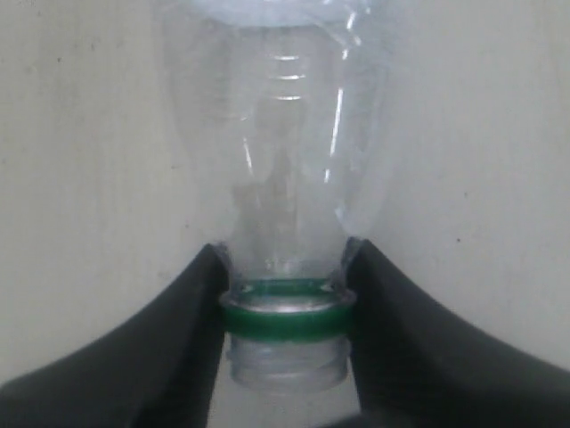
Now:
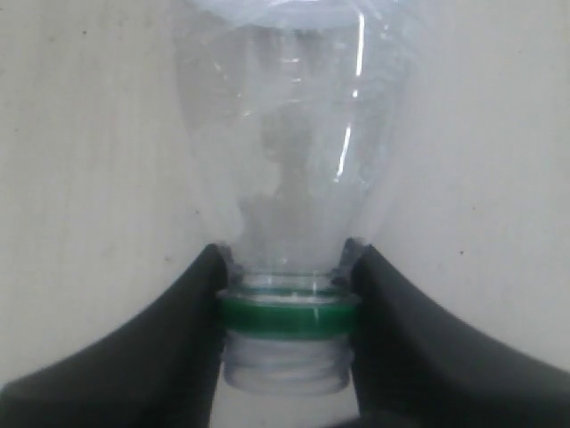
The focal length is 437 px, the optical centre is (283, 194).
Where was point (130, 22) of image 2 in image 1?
[102, 44]
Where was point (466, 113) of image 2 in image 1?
[448, 99]
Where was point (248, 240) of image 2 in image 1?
[238, 251]
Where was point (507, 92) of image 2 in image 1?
[489, 72]
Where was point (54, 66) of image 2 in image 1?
[33, 96]
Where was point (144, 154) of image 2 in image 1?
[129, 175]
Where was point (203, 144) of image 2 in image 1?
[186, 158]
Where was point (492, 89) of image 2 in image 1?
[474, 71]
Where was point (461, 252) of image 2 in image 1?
[458, 243]
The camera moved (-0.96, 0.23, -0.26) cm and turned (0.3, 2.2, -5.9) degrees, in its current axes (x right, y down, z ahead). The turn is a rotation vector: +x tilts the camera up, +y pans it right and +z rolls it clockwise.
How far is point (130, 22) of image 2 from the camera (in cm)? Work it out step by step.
Same point in image 1: (102, 44)
Lens distortion: small
With the camera's turn undone = (102, 44) rotated by (-0.3, -2.2, 5.9) degrees = (99, 25)
Parallax in x = 99 - 130 = -31 px
Pixels from centre = 99 - 283 = -184 px
Depth = (focal length × move right - pixels from centre × move ahead) / parallax = (437 × (-0.96) - (-184) × (-0.26)) / (-31) = (-419.52 - 47.84) / (-31) = -467.36 / (-31) = 15.1 cm
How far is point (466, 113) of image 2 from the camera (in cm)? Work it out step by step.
Same point in image 1: (448, 99)
Lens distortion: small
With the camera's turn undone = (448, 99) rotated by (-0.3, -2.2, 5.9) degrees = (438, 119)
Parallax in x = 438 - 466 = -28 px
Pixels from centre = 438 - 283 = 155 px
Depth = (focal length × move right - pixels from centre × move ahead) / parallax = (437 × (-0.96) - 155 × (-0.26)) / (-28) = (-419.52 - (-40.3)) / (-28) = -379.22 / (-28) = 13.5 cm
